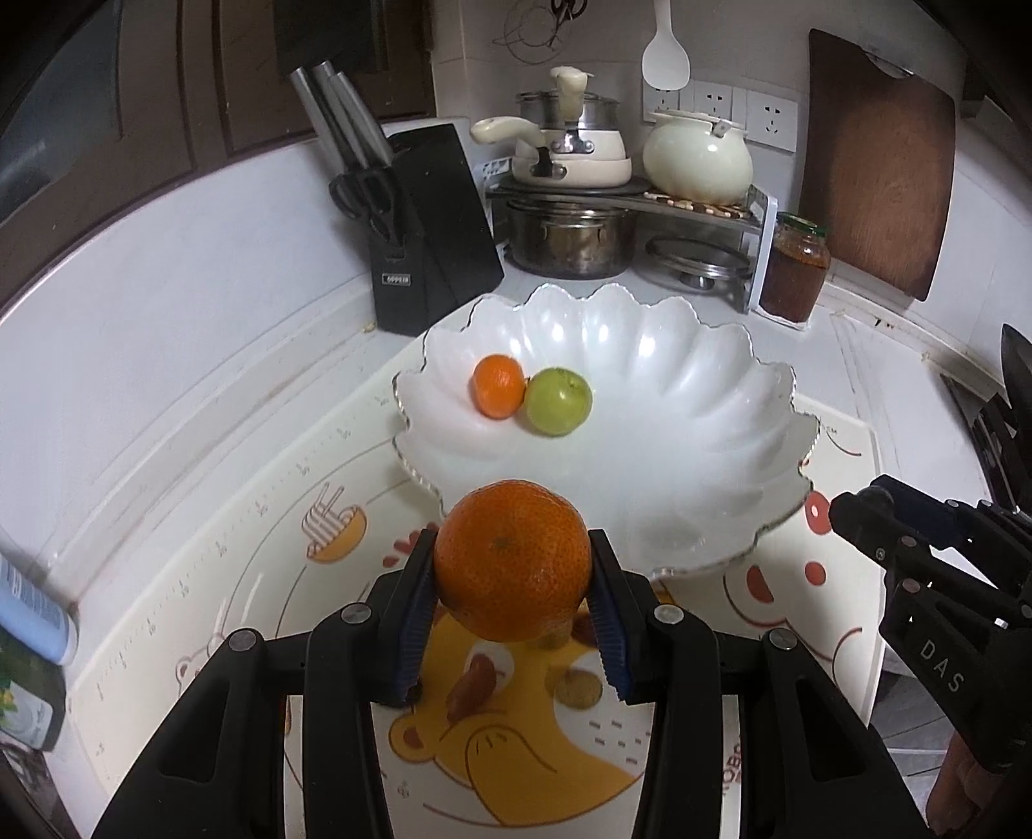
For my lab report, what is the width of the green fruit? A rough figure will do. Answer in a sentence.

The green fruit has a width of 0.05 meters.

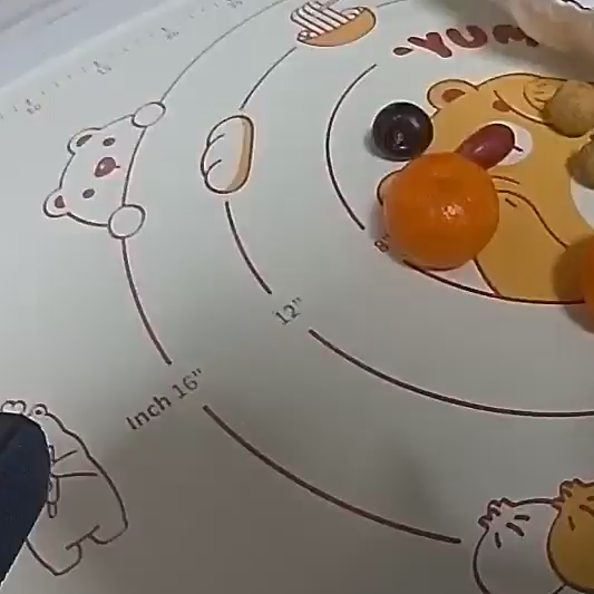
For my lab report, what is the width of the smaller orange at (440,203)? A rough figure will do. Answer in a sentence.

The smaller orange at (440,203) has a width of 0.05 meters.

